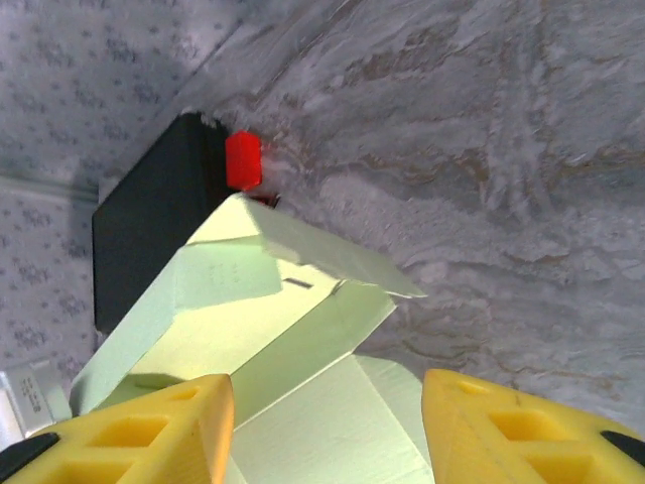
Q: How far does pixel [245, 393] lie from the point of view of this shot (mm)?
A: 251 mm
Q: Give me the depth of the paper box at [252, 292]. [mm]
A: 163 mm
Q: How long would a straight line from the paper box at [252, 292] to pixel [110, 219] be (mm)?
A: 509 mm
